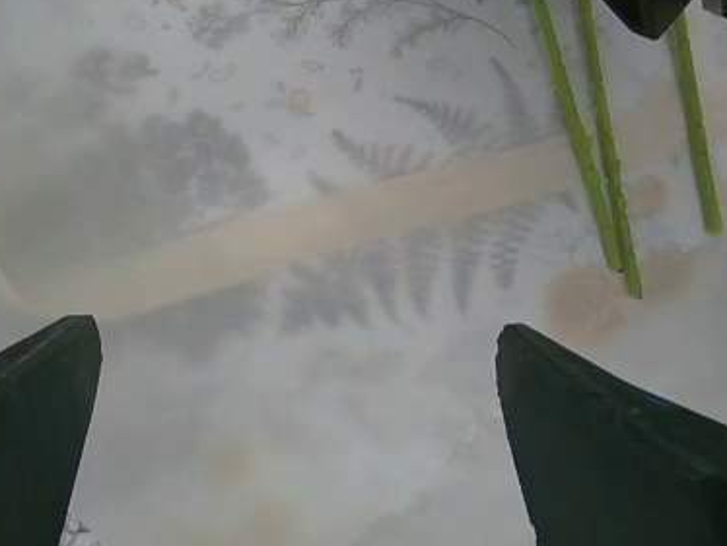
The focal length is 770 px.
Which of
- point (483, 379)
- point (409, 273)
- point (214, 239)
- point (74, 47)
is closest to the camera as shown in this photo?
point (74, 47)

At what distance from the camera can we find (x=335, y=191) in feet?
1.032

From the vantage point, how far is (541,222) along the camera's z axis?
0.338 metres

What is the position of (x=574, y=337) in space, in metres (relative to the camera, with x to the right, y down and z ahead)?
(0.095, 0.029, 0.356)

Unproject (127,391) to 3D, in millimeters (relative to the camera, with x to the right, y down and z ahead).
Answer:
(-100, 50, 318)

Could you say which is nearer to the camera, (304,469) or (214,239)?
(214,239)

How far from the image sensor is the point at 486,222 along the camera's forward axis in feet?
1.091

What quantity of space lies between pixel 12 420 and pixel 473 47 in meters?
0.254

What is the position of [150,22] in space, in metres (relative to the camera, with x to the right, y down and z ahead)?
(-0.081, -0.096, 0.282)

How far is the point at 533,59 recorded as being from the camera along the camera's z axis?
1.043 ft

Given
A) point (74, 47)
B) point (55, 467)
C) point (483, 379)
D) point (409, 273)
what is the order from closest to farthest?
point (55, 467) → point (74, 47) → point (409, 273) → point (483, 379)

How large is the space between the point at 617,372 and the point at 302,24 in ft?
0.701

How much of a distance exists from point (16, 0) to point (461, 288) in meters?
0.214

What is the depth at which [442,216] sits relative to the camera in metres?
0.328

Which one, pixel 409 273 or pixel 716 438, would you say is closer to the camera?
pixel 716 438

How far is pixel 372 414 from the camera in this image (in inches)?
13.59

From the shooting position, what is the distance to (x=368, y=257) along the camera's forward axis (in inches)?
12.80

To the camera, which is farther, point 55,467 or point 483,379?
point 483,379

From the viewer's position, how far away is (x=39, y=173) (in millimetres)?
287

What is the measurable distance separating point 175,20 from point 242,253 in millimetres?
96

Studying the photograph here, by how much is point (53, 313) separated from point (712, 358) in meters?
0.301

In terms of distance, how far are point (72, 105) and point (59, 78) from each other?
0.037ft

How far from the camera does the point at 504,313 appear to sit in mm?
346
